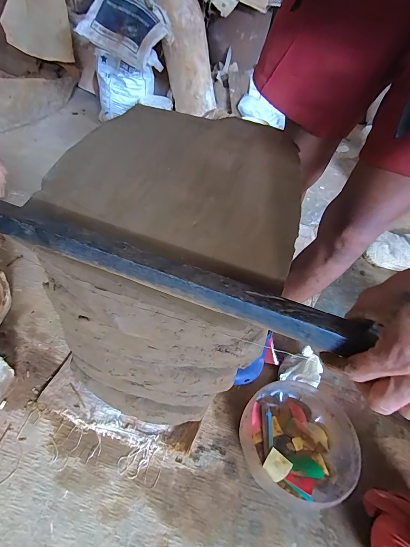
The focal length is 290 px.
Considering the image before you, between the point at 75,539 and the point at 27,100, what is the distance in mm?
1917

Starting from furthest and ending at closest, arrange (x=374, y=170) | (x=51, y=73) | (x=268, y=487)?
(x=51, y=73) > (x=268, y=487) > (x=374, y=170)

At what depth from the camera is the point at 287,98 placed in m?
0.519

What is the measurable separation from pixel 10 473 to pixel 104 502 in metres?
0.226

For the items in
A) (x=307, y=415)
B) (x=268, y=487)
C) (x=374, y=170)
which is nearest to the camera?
(x=374, y=170)

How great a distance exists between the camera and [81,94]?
178.6 centimetres

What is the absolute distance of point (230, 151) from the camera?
0.474 m

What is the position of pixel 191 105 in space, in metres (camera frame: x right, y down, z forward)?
(-0.088, -0.983, 1.713)

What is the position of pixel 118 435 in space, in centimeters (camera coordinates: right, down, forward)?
(-21.5, 39.7, 69.1)

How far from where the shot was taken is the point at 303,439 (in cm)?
72.8

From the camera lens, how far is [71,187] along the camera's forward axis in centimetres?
37.1

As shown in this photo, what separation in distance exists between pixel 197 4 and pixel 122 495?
2121 mm

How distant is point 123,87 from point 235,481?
1742 mm

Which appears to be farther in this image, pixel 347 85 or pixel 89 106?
pixel 89 106

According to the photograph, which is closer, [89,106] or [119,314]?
[119,314]

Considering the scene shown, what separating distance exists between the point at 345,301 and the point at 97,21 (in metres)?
1.706

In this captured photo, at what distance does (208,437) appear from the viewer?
2.374ft

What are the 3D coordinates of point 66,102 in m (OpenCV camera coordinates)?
(-0.876, -1.071, 1.762)

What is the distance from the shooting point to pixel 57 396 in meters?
0.727

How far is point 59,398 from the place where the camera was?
0.724 metres

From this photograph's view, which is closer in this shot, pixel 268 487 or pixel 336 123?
pixel 336 123

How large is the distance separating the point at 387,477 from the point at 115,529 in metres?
0.623

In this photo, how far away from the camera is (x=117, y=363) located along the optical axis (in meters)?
0.483
